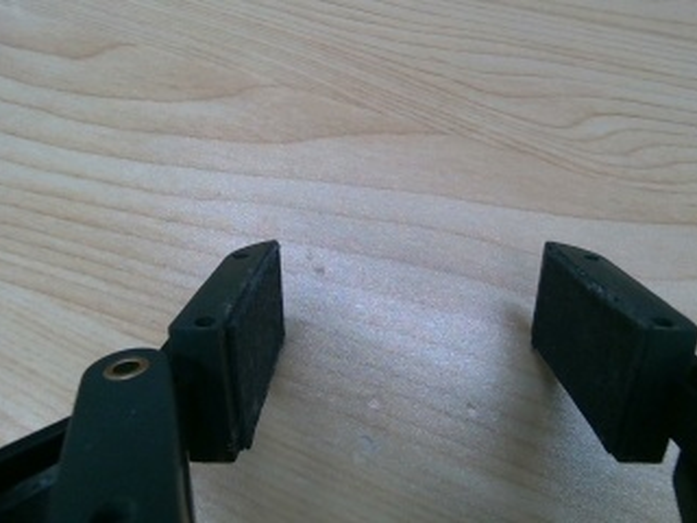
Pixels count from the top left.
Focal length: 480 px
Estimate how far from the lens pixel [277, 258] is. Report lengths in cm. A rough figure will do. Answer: 9 centimetres
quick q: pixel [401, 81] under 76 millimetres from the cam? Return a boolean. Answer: false
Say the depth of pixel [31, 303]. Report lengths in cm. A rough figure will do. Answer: 12 centimetres
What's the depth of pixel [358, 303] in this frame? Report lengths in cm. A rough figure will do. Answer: 11 centimetres
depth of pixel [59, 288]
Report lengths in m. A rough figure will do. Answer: 0.12 metres
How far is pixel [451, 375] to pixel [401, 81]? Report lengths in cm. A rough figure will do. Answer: 9 centimetres
